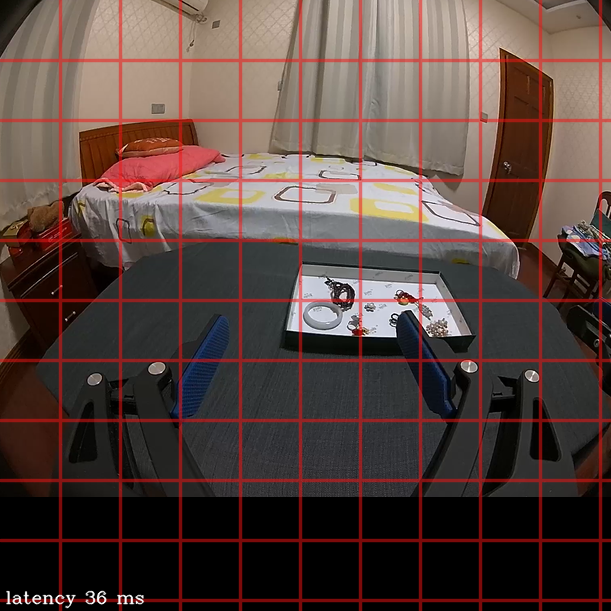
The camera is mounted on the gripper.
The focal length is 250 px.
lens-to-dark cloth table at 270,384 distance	30.2 centimetres
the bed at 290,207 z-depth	77.3 centimetres
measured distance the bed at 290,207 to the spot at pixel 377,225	27.6 centimetres
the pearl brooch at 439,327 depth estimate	38.0 centimetres
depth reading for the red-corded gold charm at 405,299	47.2 centimetres
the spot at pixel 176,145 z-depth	136.8 centimetres
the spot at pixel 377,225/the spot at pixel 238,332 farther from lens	the spot at pixel 377,225
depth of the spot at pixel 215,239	73.0 centimetres
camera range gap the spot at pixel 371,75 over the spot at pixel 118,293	112.2 centimetres
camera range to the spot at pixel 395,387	29.6 centimetres
